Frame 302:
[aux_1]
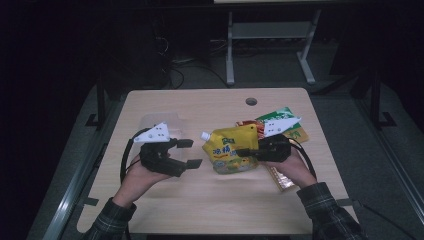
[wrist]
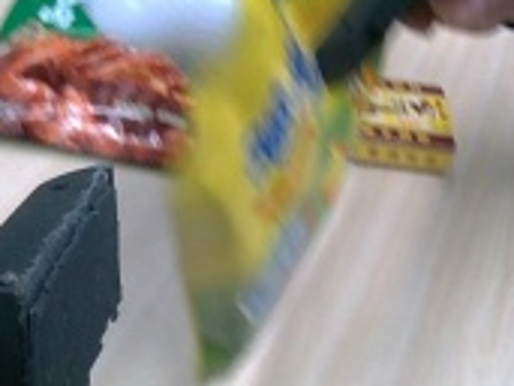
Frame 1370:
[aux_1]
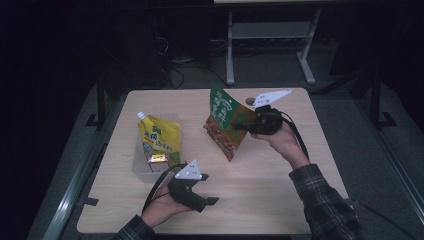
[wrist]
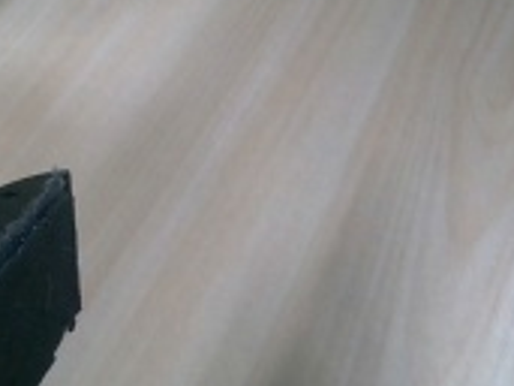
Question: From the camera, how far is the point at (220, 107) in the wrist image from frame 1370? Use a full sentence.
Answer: The camera sees the point at (220, 107) in the wrist image from frame 1370 at a depth of 19.0 cm.

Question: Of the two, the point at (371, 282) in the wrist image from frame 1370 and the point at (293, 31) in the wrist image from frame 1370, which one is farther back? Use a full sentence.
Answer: Of the point at (371, 282) in the wrist image from frame 1370 and the point at (293, 31) in the wrist image from frame 1370, the one farther from the camera is the point at (293, 31) in the wrist image from frame 1370.

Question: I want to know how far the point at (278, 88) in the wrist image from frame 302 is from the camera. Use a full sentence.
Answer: Seen from the camera, the point at (278, 88) in the wrist image from frame 302 lies at a depth of 19.0 cm.

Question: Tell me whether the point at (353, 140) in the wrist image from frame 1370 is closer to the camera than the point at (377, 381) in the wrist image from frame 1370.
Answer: no

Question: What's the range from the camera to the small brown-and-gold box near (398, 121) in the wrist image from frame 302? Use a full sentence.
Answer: The z-distance from the camera to the small brown-and-gold box near (398, 121) in the wrist image from frame 302 is 39.3 cm.

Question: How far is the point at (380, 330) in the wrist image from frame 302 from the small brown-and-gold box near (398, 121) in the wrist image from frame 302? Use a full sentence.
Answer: The small brown-and-gold box near (398, 121) in the wrist image from frame 302 lies at a distance from the point at (380, 330) in the wrist image from frame 302 of about 13.6 cm.

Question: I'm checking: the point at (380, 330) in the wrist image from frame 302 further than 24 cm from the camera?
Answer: yes

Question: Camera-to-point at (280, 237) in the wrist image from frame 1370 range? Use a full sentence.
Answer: The camera sees the point at (280, 237) in the wrist image from frame 1370 at a depth of 17.2 cm.

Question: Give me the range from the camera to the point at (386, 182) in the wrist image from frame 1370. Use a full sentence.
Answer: The camera depth at the point at (386, 182) in the wrist image from frame 1370 is 18.4 cm.

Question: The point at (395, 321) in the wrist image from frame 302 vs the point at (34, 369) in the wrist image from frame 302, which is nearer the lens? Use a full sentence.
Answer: For the point at (395, 321) in the wrist image from frame 302 versus the point at (34, 369) in the wrist image from frame 302, closer to the camera is the point at (34, 369) in the wrist image from frame 302.

